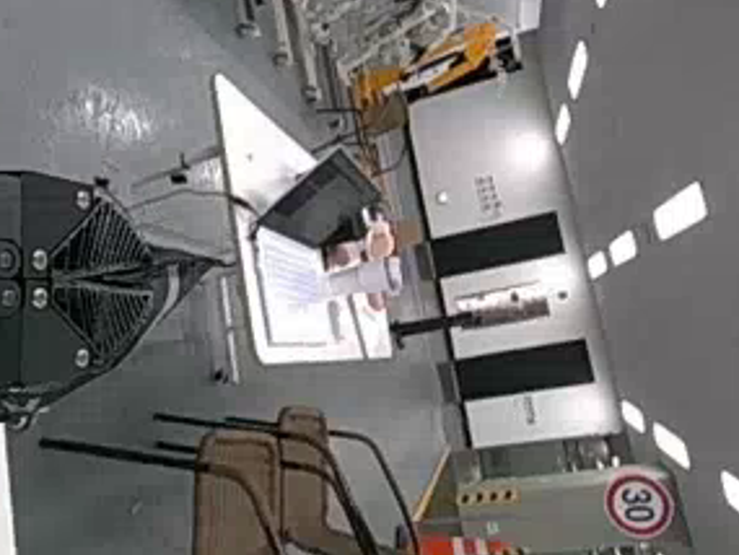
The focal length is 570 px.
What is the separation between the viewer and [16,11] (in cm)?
157.0

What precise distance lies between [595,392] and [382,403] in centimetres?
549.3

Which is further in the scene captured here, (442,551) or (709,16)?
(442,551)

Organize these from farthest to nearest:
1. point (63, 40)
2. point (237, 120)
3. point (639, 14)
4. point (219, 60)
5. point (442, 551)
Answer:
point (639, 14) > point (442, 551) > point (219, 60) > point (63, 40) > point (237, 120)

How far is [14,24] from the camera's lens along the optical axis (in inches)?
60.76

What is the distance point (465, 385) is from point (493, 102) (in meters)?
4.55

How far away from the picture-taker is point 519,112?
8636 millimetres

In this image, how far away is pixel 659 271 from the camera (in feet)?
18.83

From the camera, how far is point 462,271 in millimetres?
9161

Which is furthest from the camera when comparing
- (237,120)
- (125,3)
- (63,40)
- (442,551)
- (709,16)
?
(442,551)

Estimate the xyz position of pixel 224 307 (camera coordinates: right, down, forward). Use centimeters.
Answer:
(-60.3, 12.4, 229.5)

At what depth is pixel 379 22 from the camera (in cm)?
502.8

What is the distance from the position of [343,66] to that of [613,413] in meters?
6.84

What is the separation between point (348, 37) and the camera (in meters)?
5.27

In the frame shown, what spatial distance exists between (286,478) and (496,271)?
7.70m

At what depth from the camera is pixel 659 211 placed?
17.346 feet

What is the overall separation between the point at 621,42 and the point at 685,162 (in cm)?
155.0

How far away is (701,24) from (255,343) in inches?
161.86

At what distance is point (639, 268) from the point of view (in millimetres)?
6438

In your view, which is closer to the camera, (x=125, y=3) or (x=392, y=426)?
(x=125, y=3)

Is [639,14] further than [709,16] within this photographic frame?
Yes

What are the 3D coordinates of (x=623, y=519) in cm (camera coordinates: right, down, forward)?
(185.0, 177.9, 425.3)

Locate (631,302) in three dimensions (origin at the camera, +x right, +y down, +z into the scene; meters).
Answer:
(3.162, 0.301, 7.071)
